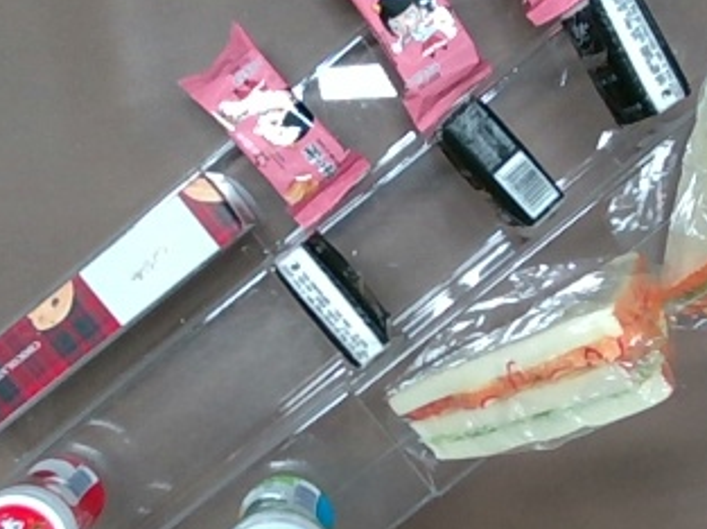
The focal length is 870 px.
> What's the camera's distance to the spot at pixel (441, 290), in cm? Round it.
61 cm
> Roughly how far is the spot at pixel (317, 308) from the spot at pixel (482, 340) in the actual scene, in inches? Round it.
4 in
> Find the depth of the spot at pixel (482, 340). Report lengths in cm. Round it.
43 cm
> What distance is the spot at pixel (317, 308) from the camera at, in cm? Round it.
47 cm
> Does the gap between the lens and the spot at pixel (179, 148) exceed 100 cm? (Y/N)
N
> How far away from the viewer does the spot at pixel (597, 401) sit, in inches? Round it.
15 in
